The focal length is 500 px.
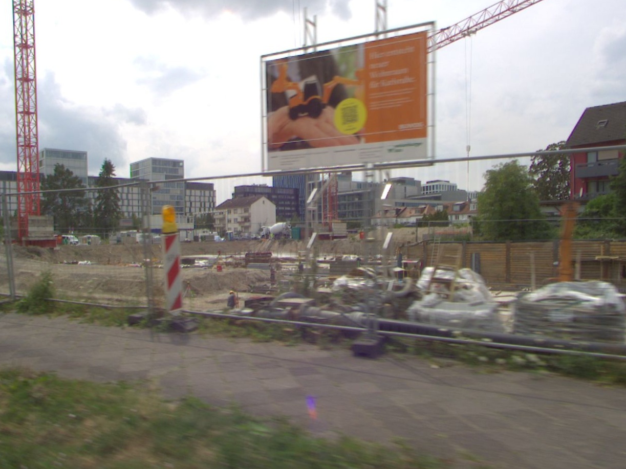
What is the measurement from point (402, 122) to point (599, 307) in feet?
12.4

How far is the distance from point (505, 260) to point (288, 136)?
32.2 meters

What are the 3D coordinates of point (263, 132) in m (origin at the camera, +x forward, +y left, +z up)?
(9.12, 0.91, 1.78)

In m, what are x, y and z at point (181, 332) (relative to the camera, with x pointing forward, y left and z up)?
(6.55, 1.75, -1.25)

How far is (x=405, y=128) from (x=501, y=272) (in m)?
32.3

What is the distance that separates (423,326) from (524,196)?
1419 inches

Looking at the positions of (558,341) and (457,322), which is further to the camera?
(558,341)

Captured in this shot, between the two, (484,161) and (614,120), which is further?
(614,120)

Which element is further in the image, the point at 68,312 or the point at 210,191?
the point at 68,312

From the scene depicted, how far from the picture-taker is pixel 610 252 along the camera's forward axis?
114 ft

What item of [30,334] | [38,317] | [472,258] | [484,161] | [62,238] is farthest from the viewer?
[62,238]

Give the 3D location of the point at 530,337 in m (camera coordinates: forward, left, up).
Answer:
(6.18, -2.57, -1.19)

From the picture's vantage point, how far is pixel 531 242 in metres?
37.3

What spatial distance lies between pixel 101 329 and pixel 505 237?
121 ft

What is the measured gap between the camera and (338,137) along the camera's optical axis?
8.58 meters

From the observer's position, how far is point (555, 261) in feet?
118

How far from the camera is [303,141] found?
29.1 ft

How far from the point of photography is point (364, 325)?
580cm

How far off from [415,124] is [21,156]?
246 ft

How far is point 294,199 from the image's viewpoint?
19.6 ft

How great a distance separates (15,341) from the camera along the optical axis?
5959 millimetres

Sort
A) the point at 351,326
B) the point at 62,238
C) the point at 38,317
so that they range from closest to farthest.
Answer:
the point at 351,326
the point at 38,317
the point at 62,238

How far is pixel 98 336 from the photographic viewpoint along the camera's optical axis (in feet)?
20.4
